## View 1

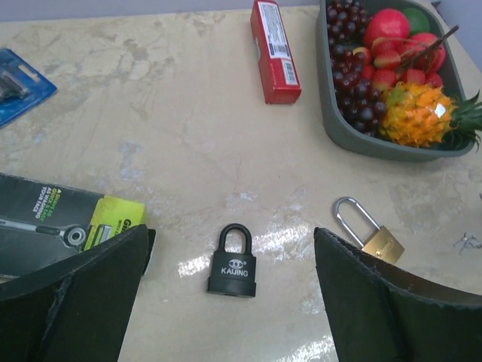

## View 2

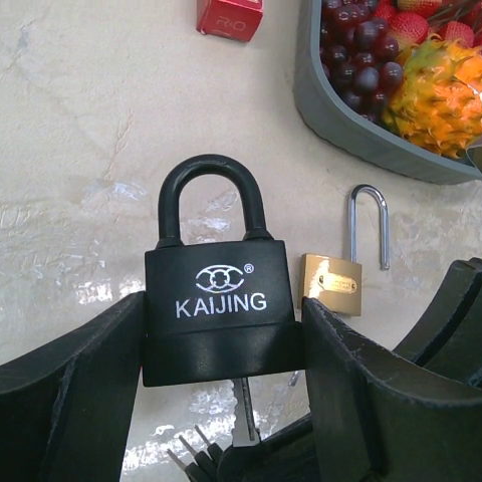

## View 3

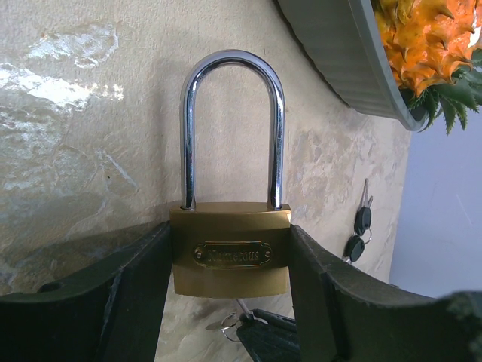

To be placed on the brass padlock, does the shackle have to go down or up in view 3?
down

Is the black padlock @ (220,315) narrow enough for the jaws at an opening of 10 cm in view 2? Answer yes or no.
yes

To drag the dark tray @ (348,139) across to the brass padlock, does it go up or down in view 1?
down

